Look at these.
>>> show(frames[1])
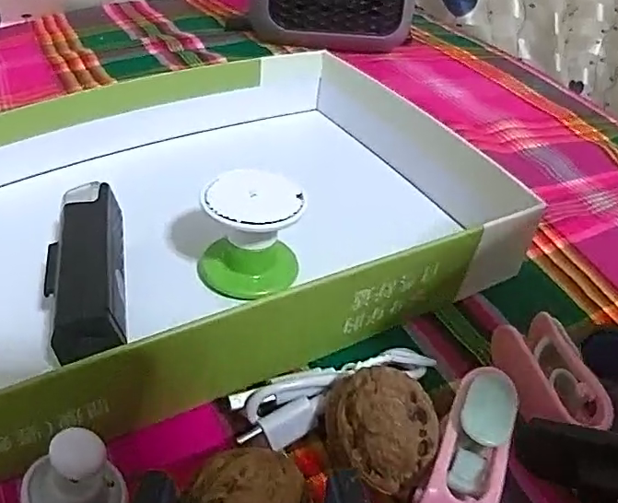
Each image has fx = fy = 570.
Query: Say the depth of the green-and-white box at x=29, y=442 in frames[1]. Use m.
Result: ~0.119 m.
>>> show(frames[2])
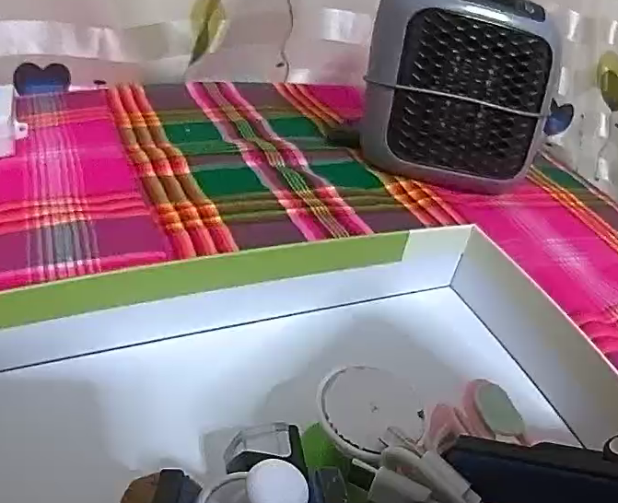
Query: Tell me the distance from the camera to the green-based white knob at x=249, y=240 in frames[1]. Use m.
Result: ~0.177 m.
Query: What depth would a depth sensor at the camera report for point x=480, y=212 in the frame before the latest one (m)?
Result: ~0.223 m.
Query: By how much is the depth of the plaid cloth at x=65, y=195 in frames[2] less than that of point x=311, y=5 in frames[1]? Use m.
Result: 0.081 m.
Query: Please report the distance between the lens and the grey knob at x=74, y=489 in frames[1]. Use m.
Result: ~0.109 m.
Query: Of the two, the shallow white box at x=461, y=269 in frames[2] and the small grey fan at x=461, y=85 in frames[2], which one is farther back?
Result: The small grey fan.
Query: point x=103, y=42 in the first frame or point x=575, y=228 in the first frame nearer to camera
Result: Point x=575, y=228 in the first frame.
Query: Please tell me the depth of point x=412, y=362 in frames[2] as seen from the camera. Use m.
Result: ~0.218 m.
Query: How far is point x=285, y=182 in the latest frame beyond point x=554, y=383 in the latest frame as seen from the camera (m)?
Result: ~0.120 m.
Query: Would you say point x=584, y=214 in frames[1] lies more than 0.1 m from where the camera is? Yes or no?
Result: Yes.
